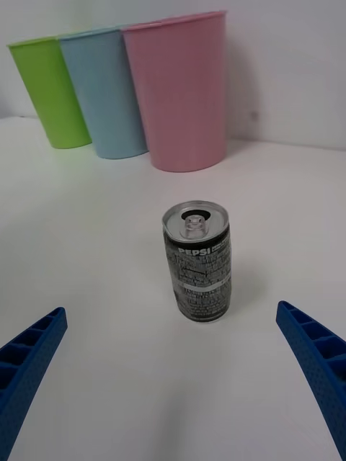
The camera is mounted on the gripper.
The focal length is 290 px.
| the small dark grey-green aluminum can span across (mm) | 52 |
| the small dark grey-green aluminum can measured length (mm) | 112 |
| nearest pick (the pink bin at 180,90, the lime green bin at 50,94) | pink bin |
